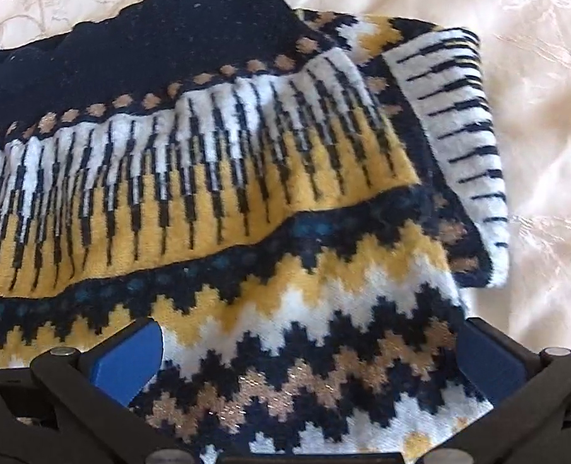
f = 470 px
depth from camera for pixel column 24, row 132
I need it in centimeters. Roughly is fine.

23

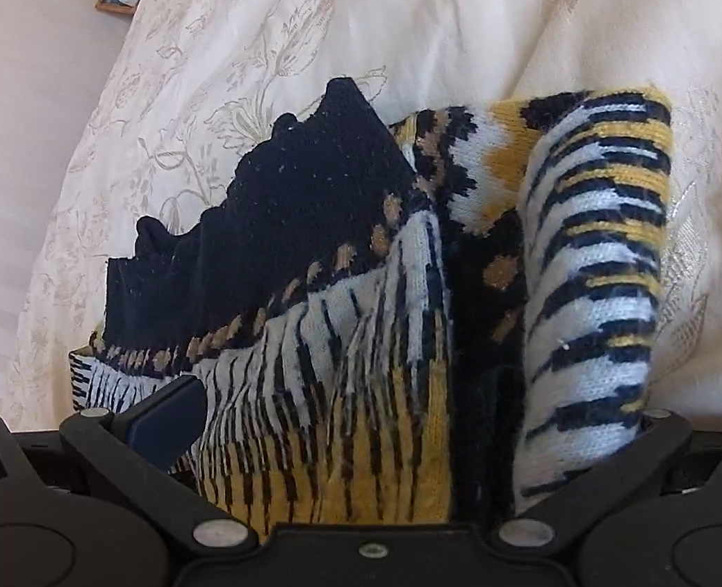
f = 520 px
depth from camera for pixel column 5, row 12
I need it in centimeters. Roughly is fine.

127

